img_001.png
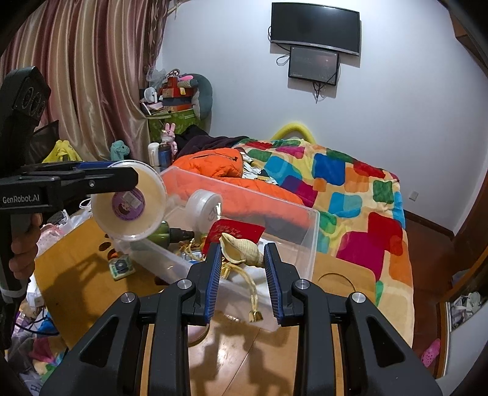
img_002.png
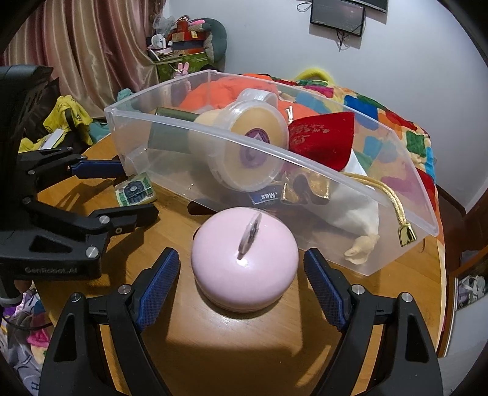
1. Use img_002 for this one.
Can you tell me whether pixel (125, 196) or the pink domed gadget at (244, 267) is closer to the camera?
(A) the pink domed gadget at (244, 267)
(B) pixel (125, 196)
A
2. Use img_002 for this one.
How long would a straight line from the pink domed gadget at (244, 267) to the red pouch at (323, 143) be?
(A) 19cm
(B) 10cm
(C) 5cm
B
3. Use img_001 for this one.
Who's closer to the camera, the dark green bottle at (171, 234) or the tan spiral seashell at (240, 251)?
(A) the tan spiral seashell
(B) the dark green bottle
A
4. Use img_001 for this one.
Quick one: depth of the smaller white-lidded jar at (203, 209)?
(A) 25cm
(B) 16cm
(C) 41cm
A
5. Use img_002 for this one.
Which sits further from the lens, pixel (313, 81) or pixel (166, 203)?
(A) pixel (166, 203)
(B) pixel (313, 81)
B
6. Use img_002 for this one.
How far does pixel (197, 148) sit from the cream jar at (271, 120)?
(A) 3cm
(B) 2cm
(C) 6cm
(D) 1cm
C
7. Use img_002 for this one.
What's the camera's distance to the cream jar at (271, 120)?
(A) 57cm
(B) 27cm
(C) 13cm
C
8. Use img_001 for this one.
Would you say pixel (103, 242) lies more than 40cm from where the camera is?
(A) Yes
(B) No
B
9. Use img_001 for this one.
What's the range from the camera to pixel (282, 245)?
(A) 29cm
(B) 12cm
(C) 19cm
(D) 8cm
A
